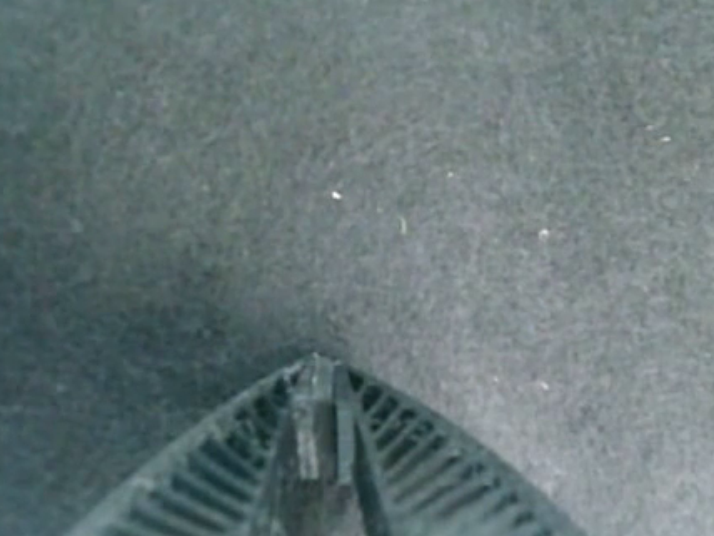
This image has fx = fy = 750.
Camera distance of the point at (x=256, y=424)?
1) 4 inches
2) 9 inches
1
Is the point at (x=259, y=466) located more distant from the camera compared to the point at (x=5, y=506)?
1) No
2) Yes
1
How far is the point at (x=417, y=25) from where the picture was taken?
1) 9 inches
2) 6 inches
2
